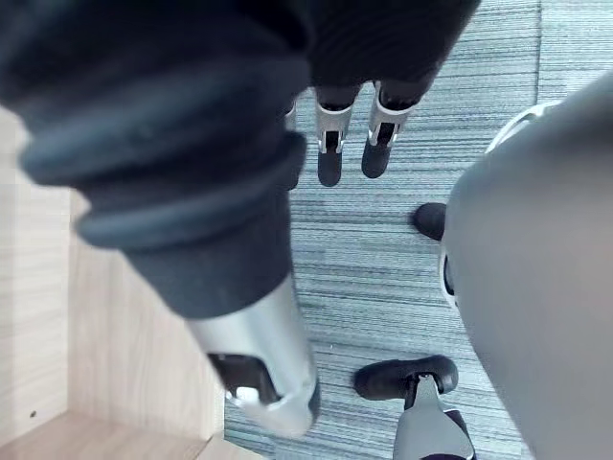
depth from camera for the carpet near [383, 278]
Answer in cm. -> Measured from the camera, the carpet near [383, 278] is 56.9 centimetres away.
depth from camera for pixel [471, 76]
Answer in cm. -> Measured from the camera, pixel [471, 76] is 52.1 centimetres away.
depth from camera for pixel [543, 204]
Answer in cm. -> Measured from the camera, pixel [543, 204] is 10.3 centimetres away.
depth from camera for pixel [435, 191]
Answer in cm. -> Measured from the camera, pixel [435, 191] is 54.2 centimetres away.
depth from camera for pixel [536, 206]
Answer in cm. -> Measured from the camera, pixel [536, 206] is 10.6 centimetres away.
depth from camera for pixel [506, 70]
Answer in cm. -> Measured from the camera, pixel [506, 70] is 50.9 centimetres away.
